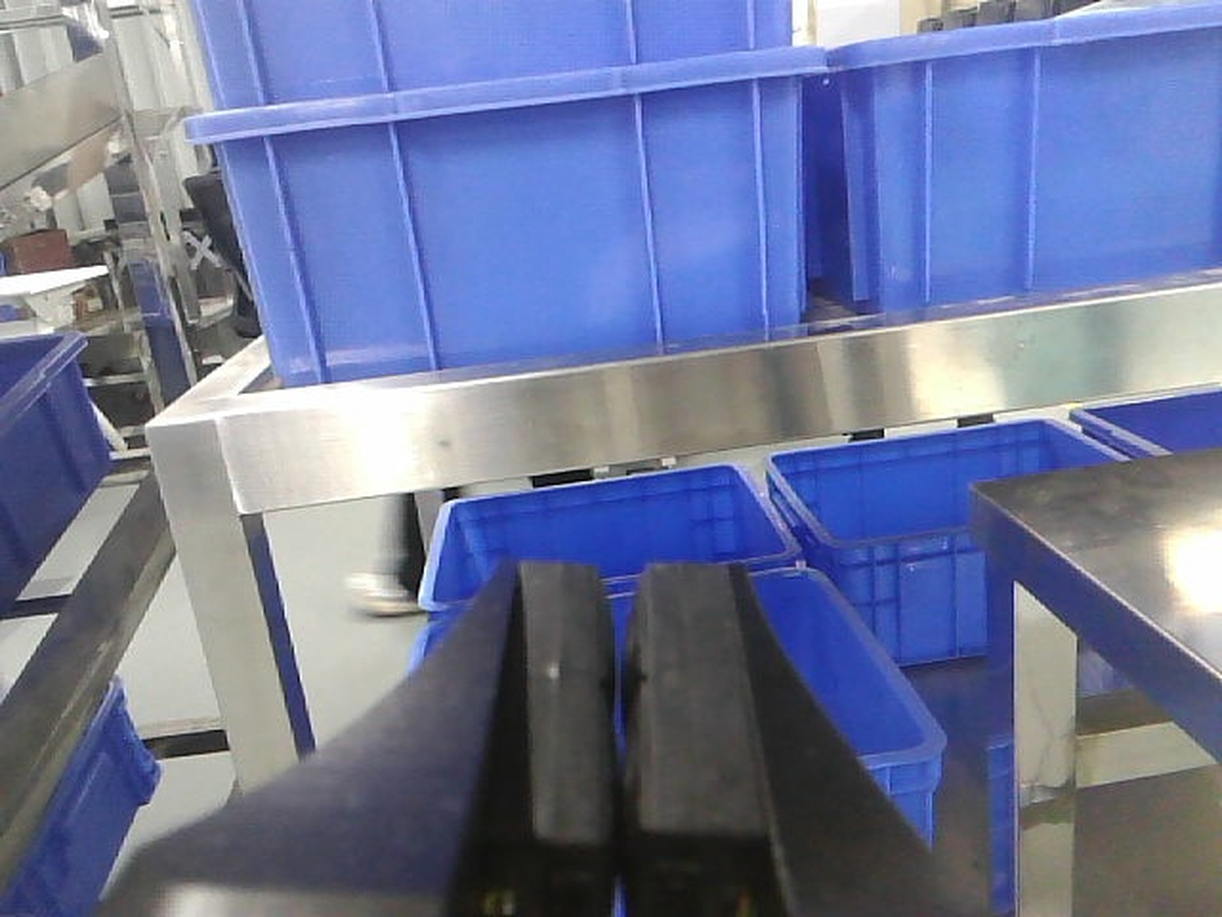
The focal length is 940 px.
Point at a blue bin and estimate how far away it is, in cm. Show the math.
Pixel: (592, 211)
Opposite edges: (248, 253), (798, 190)
Span in pixels = √((798 - 248)² + (253 - 190)²) = 554 px
Actual span ≈ 32.0 cm
Depth = focal length × actual span / span in pixels = 940 × 32.0 / 554 = 54.3 cm
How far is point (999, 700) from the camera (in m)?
0.565
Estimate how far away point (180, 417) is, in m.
0.517
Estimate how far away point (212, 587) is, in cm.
53.0
